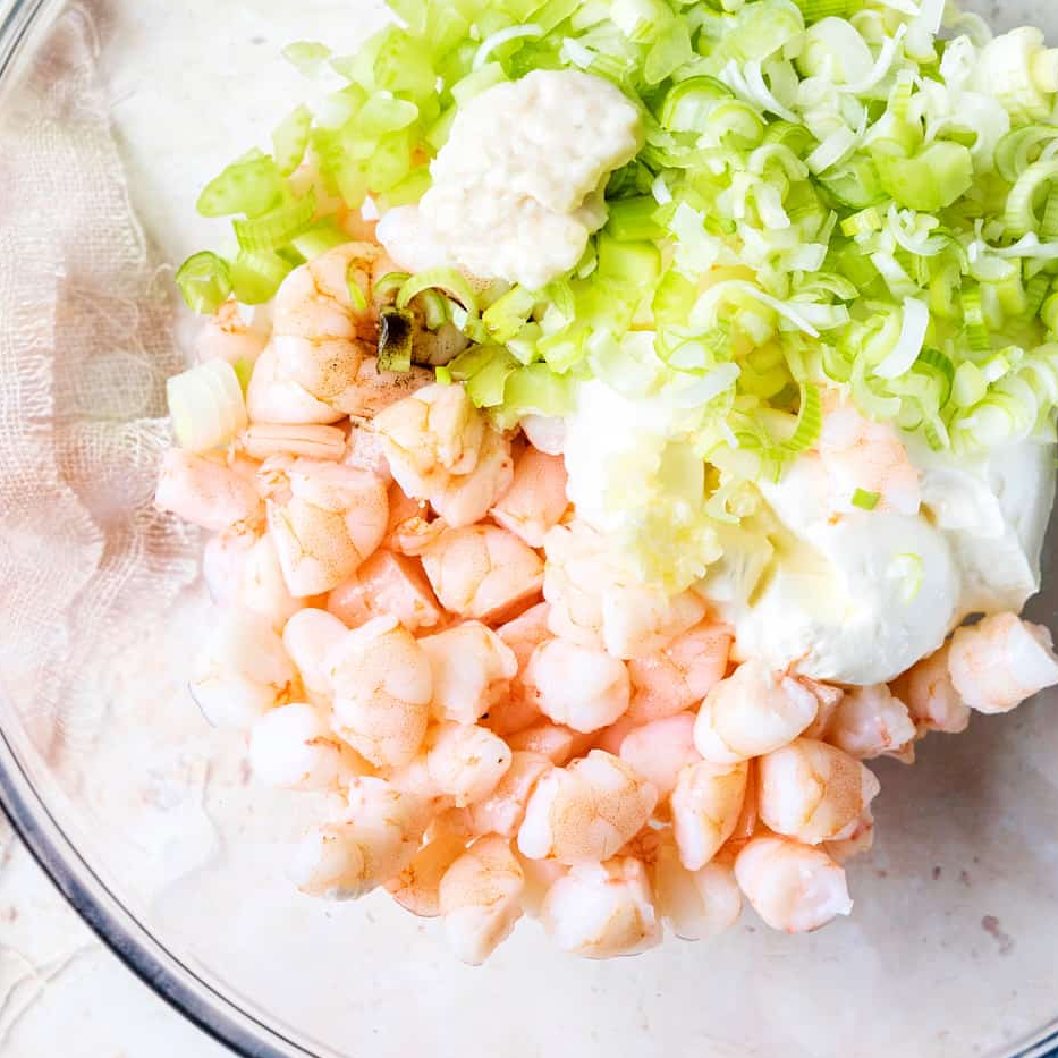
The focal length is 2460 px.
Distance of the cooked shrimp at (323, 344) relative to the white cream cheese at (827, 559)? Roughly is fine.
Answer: Roughly 102 mm.
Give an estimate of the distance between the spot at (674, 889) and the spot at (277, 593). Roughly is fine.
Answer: Roughly 96 mm.
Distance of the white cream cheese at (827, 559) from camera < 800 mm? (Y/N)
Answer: Y.
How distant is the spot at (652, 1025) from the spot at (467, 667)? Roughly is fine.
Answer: Roughly 105 mm.
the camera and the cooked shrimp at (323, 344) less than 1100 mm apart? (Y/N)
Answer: Y.
